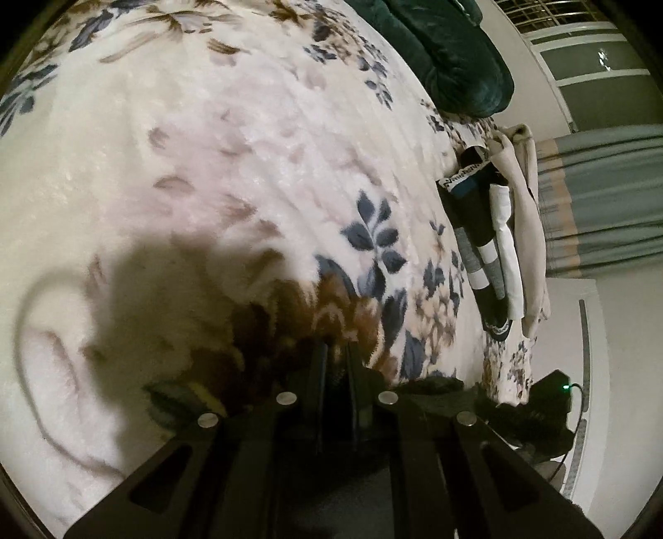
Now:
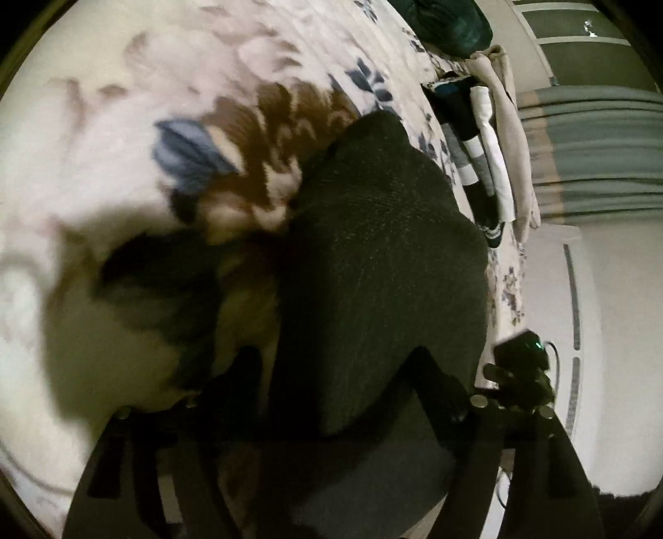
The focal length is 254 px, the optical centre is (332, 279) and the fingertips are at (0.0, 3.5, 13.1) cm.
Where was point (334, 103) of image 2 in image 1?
[321, 298]
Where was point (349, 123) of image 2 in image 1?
[338, 316]
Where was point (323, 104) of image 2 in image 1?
[308, 305]
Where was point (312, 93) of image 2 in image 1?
[294, 297]
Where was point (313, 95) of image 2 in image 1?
[296, 298]
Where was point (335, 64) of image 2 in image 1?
[328, 222]
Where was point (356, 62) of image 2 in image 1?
[356, 205]
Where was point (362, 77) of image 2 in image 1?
[361, 231]
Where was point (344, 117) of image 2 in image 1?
[333, 310]
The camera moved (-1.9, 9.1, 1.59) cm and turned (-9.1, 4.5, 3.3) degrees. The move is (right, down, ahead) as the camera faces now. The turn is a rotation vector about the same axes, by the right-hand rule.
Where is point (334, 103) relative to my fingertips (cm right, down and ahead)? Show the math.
Same point in image 1: (321, 298)
Lens distortion: too large to triangulate
Depth by eye ≈ 12.4 cm
Right of the camera ≈ 0.1 cm
Down from the camera ≈ -10.4 cm
From the fingertips = (right, down, depth) − fingertips = (0.1, -10.4, 12.4) − (0.0, 3.5, 13.1) = (0.1, -13.9, -0.7) cm
If I closed now, would that point be between the fingertips? no
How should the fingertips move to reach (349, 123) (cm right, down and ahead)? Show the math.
Same point in image 1: (338, 316)
Lens distortion: too large to triangulate
Depth by eye ≈ 13.2 cm
Right of the camera ≈ 1.1 cm
Down from the camera ≈ -9.4 cm
From the fingertips = (right, down, depth) − fingertips = (1.1, -9.4, 13.2) − (0.0, 3.5, 13.1) = (1.1, -12.9, 0.1) cm
If I closed now, would that point be between the fingertips? no
